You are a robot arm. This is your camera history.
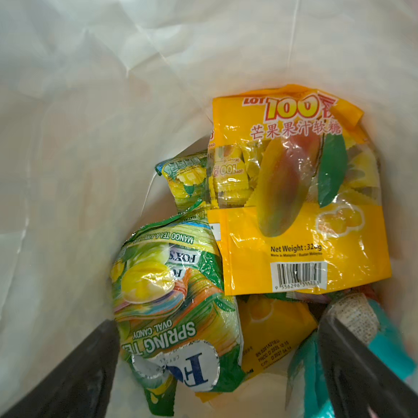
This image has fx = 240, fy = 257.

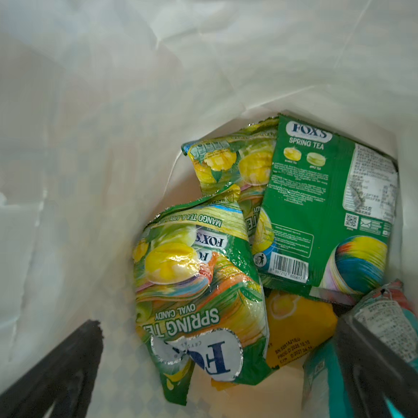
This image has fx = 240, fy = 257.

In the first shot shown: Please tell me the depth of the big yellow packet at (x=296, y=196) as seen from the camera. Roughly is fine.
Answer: 19 centimeters
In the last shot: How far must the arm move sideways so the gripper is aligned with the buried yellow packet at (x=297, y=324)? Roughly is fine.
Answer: 7 centimeters right
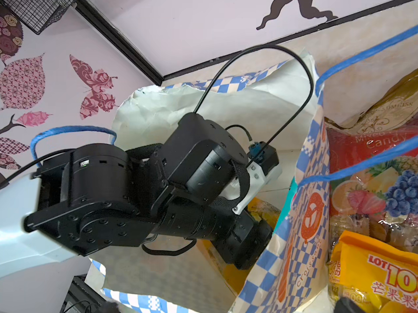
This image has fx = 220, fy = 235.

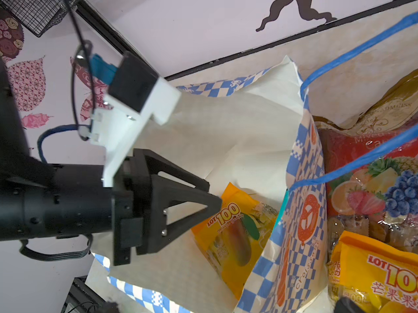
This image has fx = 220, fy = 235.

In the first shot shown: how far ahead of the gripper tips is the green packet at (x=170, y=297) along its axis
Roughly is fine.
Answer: 9 centimeters
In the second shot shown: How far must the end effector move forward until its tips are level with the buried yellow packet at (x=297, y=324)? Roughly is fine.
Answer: 8 centimeters
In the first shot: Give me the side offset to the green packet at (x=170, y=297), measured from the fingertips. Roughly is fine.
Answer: 4 centimeters left
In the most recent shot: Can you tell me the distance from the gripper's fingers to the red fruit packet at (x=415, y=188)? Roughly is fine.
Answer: 29 centimeters
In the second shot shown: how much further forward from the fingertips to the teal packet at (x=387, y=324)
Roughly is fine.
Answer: 5 centimeters
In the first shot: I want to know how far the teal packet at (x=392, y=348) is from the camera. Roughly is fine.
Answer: 15 centimeters
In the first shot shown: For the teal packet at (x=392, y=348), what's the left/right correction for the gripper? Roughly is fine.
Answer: 11 centimeters right
